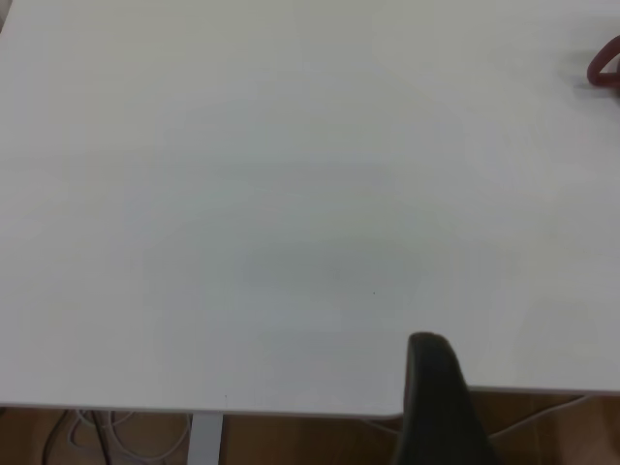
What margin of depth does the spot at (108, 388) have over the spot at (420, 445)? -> 377 millimetres
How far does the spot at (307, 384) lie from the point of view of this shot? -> 463 millimetres
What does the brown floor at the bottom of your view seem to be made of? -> Wood or a wood-look material
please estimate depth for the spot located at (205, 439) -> 1268 millimetres
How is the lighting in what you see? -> The lighting is rather dim and soft, with no strong glare.
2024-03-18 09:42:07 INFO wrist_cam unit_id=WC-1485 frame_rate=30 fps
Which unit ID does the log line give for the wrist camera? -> The log line gives the unit ID as WC-1485.
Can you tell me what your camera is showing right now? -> I see a mostly bare white tabletop from above, with part of a dark red object at the right edge, a dark gripper finger at the bottom, and cables on the brown floor below.
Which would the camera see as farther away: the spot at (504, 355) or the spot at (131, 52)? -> The spot at (131, 52)
